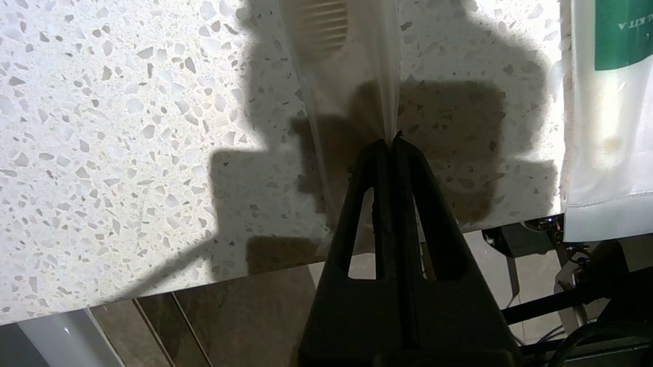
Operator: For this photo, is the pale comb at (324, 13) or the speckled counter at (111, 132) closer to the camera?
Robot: The pale comb
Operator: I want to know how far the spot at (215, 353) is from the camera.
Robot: About 67.8 centimetres
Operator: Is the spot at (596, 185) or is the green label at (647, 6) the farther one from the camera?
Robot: The spot at (596, 185)
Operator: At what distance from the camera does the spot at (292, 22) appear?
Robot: About 11.7 centimetres
